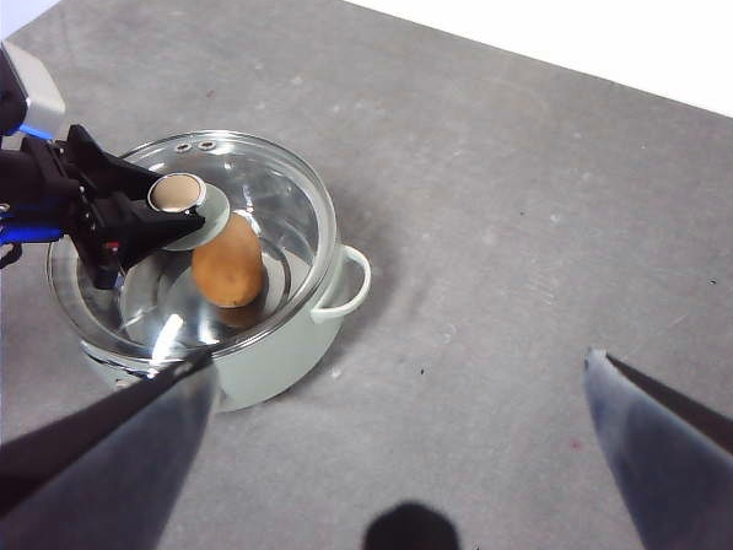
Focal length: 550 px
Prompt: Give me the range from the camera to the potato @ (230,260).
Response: The camera depth at the potato @ (230,260) is 49.7 cm.

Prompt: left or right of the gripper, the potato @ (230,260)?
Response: The side of the gripper that the potato @ (230,260) is on is the left.

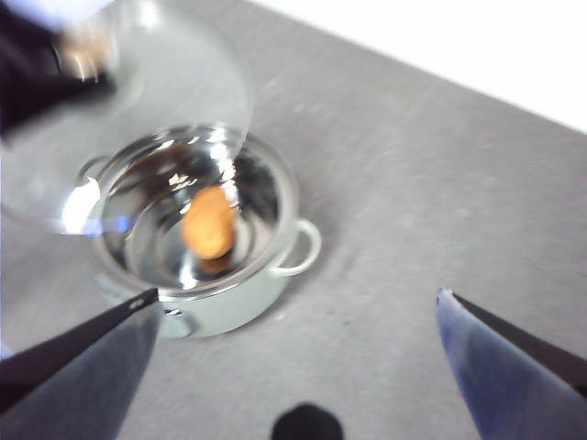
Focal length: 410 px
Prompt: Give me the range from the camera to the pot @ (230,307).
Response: The camera depth at the pot @ (230,307) is 45.1 cm.

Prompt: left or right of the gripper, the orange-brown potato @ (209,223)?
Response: The side of the gripper that the orange-brown potato @ (209,223) is on is the left.

